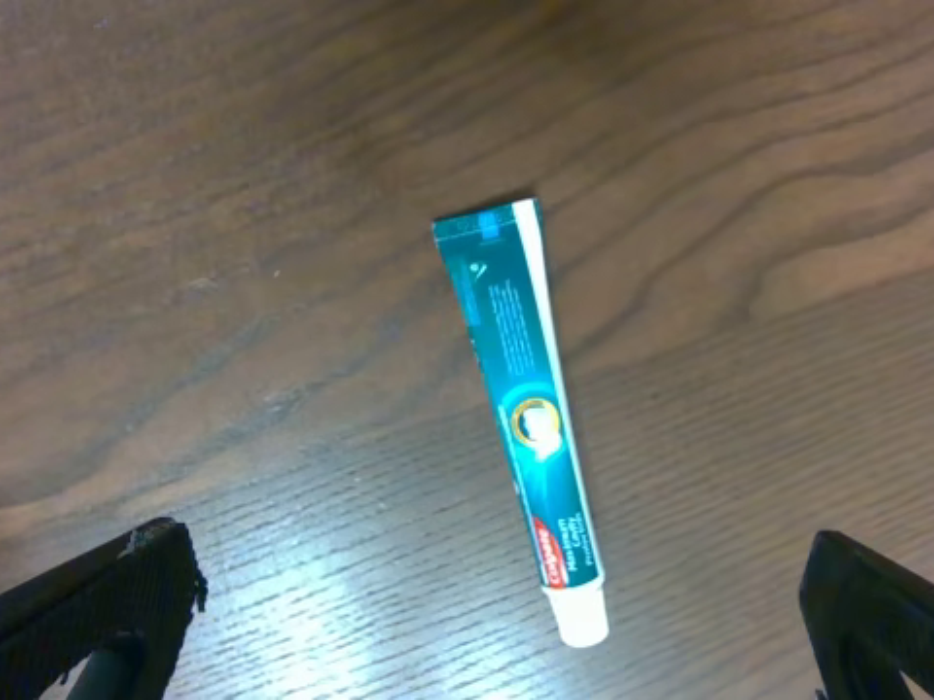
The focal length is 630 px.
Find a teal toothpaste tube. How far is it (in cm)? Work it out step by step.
Position in the image: (489, 242)
Edge pixels: (483, 211), (589, 644)
Span in the image = √((589 - 483)² + (644 - 211)²) = 446 px
Actual span ≈ 14.5 cm
Distance = focal length · actual span / span in the image = 630 · 14.5 / 446 = 20.5 cm
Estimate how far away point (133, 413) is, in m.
0.203
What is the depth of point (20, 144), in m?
0.189
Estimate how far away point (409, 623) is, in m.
0.221
